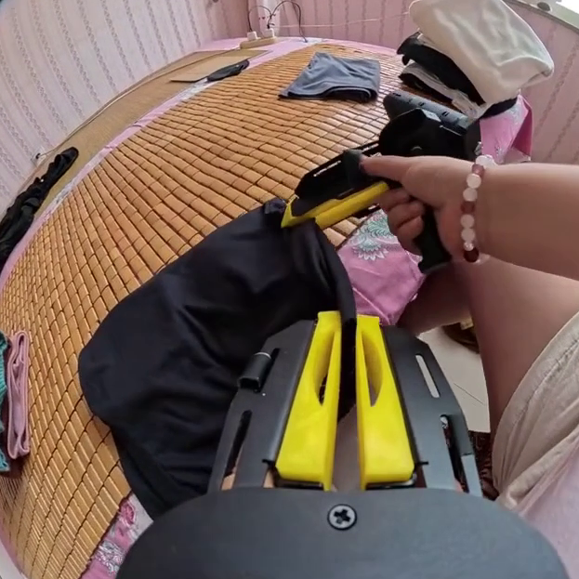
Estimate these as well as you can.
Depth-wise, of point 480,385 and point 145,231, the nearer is point 145,231.
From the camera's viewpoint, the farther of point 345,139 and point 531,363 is point 345,139.
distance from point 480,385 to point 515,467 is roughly 718 millimeters
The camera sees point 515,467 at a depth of 166 millimeters.
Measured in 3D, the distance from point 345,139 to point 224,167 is 270 millimeters.
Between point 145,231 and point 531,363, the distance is 680 millimeters.
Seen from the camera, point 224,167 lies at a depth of 553 millimeters.
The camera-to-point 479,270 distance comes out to 304 millimeters.
